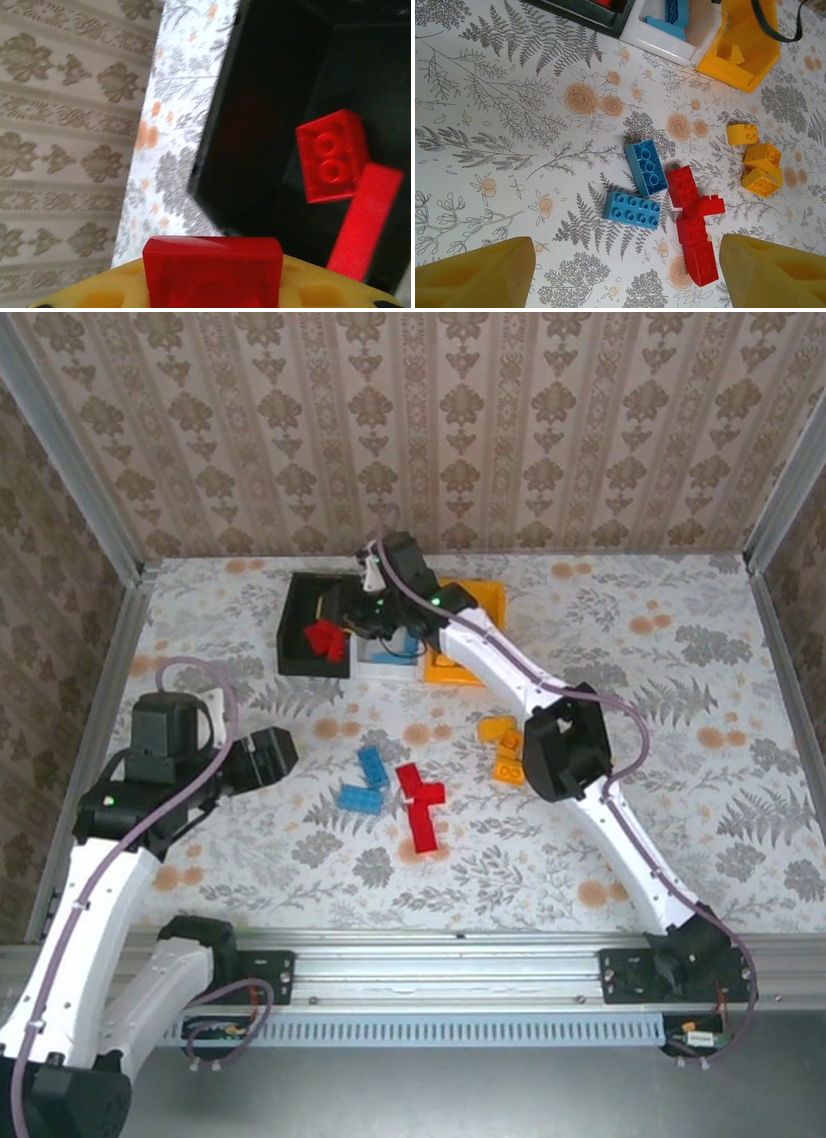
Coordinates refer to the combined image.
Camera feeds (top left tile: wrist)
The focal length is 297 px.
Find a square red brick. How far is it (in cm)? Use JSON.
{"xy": [331, 157], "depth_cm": 17.0}
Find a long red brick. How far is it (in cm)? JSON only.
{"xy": [365, 217], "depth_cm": 14.0}
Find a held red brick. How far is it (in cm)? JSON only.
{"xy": [213, 278], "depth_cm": 7.0}
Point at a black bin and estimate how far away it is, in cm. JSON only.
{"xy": [251, 125], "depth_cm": 18.6}
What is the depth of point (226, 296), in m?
0.07
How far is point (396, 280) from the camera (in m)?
0.09
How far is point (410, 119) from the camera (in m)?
0.16
